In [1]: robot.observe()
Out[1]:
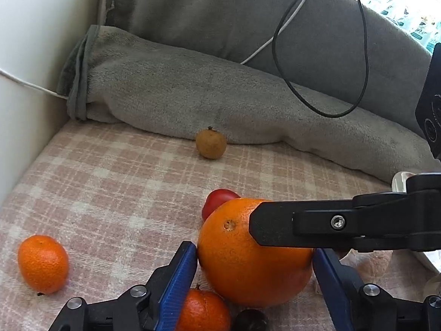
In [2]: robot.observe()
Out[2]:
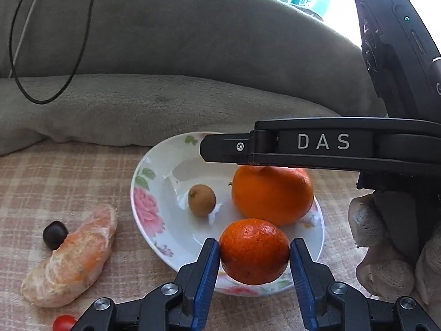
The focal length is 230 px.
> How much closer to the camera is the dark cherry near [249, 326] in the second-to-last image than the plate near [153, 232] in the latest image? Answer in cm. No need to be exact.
4 cm
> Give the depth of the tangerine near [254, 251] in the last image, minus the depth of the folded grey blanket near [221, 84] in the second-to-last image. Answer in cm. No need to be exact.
-12 cm
